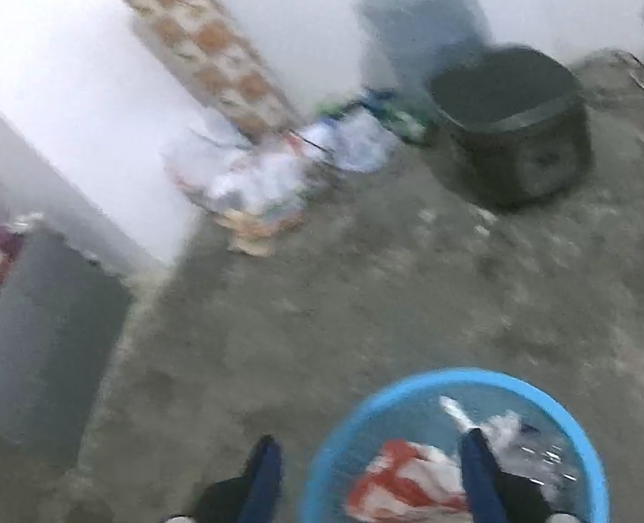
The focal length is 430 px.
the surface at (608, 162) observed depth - 25.7 inches
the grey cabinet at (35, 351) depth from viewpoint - 36.6 inches
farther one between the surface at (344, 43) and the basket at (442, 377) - the surface at (344, 43)
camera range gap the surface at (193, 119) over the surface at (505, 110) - 24.2 inches
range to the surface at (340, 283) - 31.6 inches
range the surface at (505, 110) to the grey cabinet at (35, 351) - 45.7 inches
